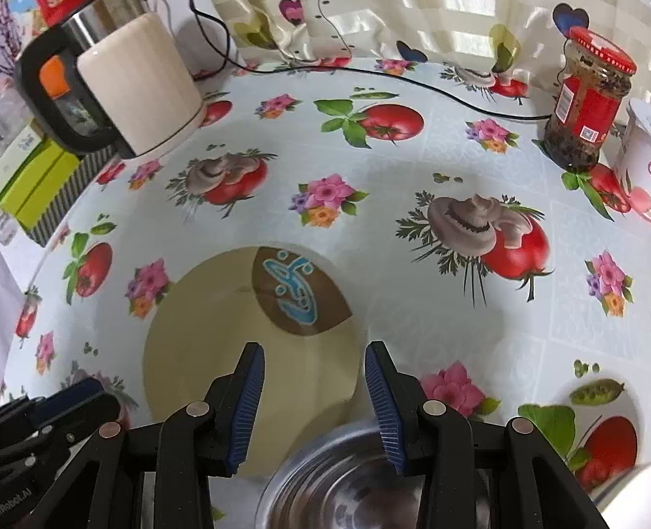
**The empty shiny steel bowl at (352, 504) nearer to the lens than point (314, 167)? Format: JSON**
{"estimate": true}

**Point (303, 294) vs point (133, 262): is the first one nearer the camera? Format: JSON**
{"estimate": true}

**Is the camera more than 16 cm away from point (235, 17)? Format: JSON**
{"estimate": true}

